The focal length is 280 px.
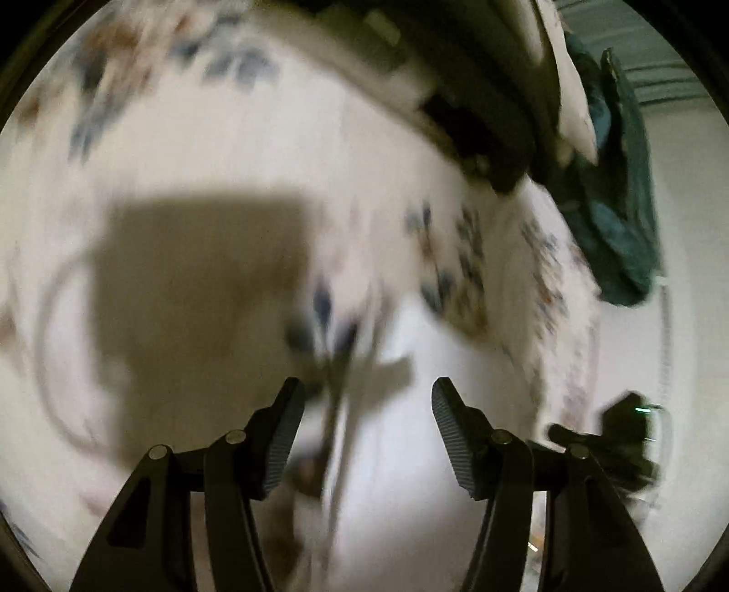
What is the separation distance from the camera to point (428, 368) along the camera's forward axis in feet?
0.619

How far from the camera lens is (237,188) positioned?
0.377 ft

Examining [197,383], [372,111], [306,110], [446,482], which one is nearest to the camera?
[197,383]

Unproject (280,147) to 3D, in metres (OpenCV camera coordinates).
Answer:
(-0.046, -0.087, 0.128)

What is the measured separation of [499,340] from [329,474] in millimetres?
204

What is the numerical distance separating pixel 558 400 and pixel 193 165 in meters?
0.608

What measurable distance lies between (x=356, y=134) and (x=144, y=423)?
0.660ft

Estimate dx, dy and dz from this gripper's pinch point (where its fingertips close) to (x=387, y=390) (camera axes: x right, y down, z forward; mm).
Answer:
(14, 16, 35)

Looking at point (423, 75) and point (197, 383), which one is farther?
point (423, 75)

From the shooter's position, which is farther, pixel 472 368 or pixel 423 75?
pixel 472 368

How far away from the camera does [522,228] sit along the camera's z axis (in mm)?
318

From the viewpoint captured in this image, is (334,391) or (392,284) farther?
(392,284)

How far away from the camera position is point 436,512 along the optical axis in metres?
0.190

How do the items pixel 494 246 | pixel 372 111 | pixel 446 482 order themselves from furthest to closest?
1. pixel 494 246
2. pixel 446 482
3. pixel 372 111

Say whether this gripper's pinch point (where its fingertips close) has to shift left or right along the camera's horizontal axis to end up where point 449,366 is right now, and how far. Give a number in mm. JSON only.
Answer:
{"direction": "right", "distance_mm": 65}

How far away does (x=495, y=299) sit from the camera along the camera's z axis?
0.254 meters

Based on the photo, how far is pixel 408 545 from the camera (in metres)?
0.169

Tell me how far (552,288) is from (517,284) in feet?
0.529

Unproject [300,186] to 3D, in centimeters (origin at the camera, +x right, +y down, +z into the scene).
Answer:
(-3.4, -6.5, 13.6)

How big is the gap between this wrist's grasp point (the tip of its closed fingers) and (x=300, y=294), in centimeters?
5.2

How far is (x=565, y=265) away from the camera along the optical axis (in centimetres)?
45.1

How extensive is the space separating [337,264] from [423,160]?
0.123m

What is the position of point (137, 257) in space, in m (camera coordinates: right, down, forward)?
(-0.097, -0.021, 0.088)

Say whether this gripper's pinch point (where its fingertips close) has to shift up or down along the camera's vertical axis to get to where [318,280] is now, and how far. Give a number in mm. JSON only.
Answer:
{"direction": "up", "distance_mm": 49}

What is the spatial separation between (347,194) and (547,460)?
0.160 meters

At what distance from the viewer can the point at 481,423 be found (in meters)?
0.083

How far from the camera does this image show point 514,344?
0.280 m
